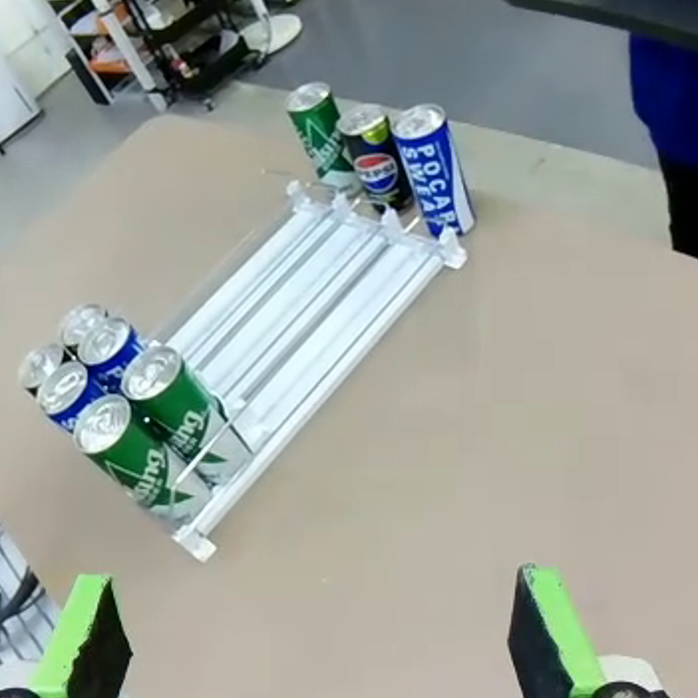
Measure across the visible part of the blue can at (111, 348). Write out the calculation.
True span ≈ 5.7 cm
Endpoints: (94, 380), (126, 321)
Span in pixels = √((126 − 94)² + (380 − 321)²) = 67 px
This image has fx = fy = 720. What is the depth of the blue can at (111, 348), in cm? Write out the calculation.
Depth = focal length × true span ÷ span in pixels = 720 × 5.7 ÷ 67 = 61.3 cm
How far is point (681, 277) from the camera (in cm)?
58.6
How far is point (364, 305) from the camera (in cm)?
69.5
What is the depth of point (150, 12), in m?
2.884
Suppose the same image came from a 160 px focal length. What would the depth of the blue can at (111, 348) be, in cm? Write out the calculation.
Depth = focal length × true span ÷ span in pixels = 160 × 5.7 ÷ 67 = 13.6 cm
